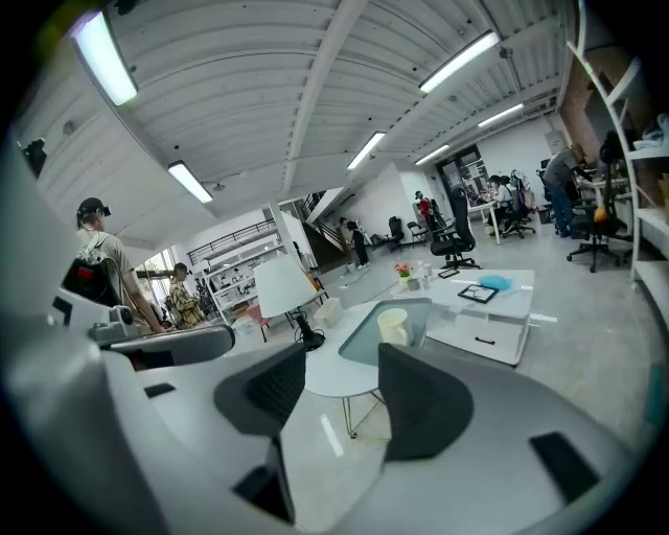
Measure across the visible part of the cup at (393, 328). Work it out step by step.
True size ≈ 7.5 cm
Endpoints: (379, 331), (408, 325)
Apparent size = √((408 - 379)² + (331 - 325)²) = 30 px
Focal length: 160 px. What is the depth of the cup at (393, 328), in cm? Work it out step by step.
Depth = focal length · true size / apparent size = 160 · 7.5 / 30 = 40.0 cm
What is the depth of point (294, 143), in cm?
216.9
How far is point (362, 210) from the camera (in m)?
5.900
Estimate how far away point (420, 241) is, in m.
4.597
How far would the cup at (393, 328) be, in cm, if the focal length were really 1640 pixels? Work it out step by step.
Depth = focal length · true size / apparent size = 1640 · 7.5 / 30 = 410.0 cm
